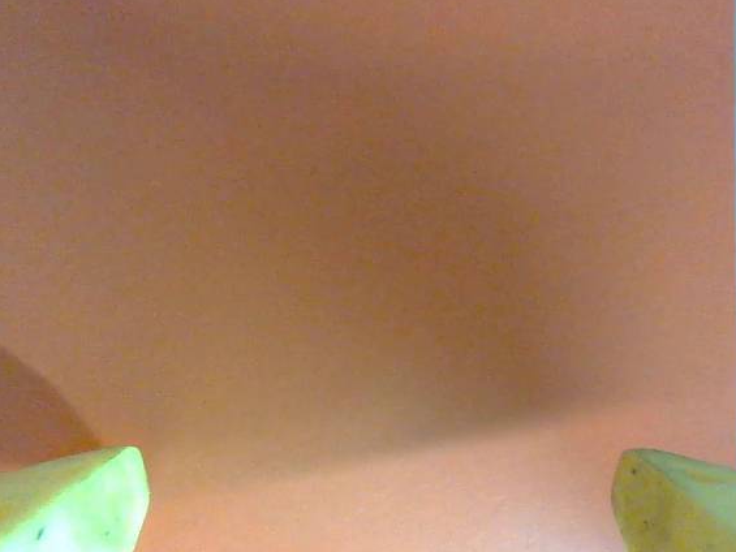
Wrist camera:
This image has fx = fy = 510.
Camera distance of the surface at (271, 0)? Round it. about 3 inches
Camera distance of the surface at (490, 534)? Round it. about 5 inches
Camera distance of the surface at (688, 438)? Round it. about 5 inches
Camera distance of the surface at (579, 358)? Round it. about 4 inches
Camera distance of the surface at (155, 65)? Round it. about 3 inches
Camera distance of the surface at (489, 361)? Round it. about 4 inches
